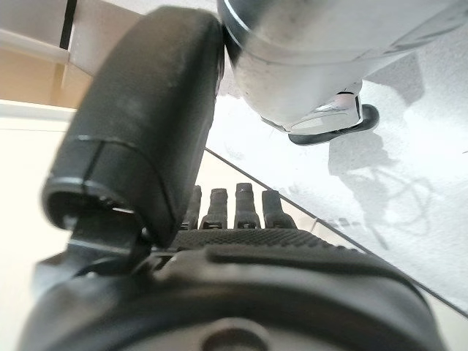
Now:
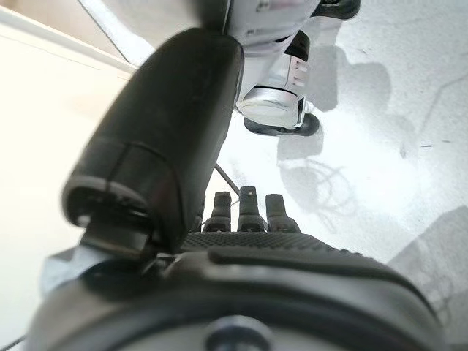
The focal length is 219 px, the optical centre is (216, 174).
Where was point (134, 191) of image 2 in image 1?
on the gripper
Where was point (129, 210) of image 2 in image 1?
on the gripper
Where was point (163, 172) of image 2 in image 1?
on the gripper
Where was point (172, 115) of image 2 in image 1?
on the gripper
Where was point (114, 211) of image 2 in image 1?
on the gripper
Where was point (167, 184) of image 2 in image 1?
on the gripper
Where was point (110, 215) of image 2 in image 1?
on the gripper
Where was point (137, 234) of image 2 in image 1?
on the gripper
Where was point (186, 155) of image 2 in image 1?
on the gripper
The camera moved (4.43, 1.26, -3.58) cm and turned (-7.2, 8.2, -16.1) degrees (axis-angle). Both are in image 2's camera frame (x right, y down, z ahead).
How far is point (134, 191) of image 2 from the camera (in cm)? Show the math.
Same point in image 1: it moves with the camera, so can't triangulate
Depth by eye ≈ 4.8 cm
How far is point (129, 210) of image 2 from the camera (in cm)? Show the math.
Same point in image 1: it moves with the camera, so can't triangulate
Depth by eye ≈ 5.3 cm
